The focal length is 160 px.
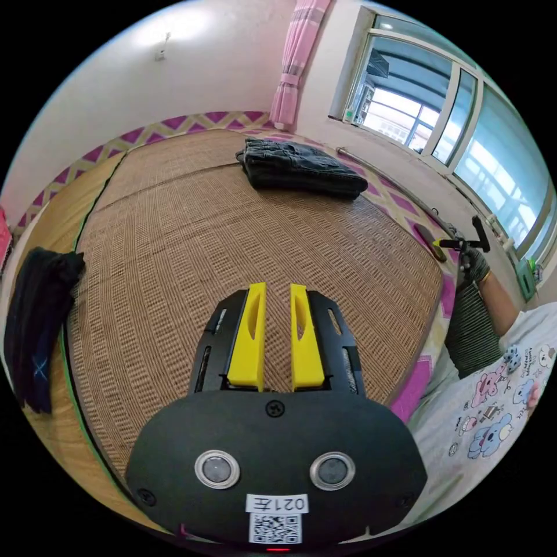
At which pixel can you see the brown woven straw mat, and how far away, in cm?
(232, 243), 31.6 cm

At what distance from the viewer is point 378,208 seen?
1.861 ft

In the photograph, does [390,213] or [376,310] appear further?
[390,213]

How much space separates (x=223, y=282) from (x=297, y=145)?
0.602 metres

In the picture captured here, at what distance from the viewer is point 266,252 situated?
319 millimetres

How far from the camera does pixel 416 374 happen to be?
0.764 ft

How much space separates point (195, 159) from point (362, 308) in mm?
890

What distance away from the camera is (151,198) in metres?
0.376

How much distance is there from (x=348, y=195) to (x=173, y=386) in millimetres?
676

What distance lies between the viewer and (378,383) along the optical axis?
214 millimetres

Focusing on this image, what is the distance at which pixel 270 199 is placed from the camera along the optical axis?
0.428 metres

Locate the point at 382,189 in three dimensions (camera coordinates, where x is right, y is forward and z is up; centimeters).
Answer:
(59.5, 76.7, 55.2)

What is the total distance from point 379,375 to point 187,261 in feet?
1.299

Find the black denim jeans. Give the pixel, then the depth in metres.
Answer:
(301, 166), 0.409 metres

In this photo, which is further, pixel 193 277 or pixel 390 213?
pixel 390 213

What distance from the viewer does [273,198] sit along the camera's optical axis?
0.434m

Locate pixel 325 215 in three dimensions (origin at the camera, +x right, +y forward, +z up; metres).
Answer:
(0.124, 0.429, 0.190)

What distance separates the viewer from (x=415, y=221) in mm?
632

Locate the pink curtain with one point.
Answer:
(296, 64)
